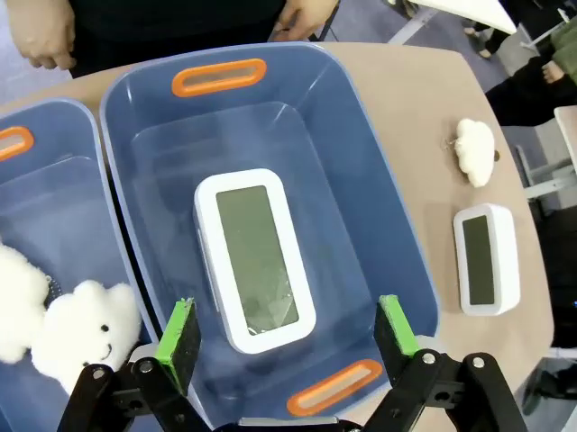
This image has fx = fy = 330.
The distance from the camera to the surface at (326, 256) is 31.5 cm.
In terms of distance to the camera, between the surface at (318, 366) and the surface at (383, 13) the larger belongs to the surface at (383, 13).
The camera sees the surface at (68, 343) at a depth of 18.1 cm.
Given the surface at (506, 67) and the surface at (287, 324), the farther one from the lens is the surface at (506, 67).
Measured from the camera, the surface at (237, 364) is 26.5 cm away.
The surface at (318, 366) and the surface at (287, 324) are 7.8 cm apart.
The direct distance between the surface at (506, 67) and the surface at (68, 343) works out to 306.6 cm.
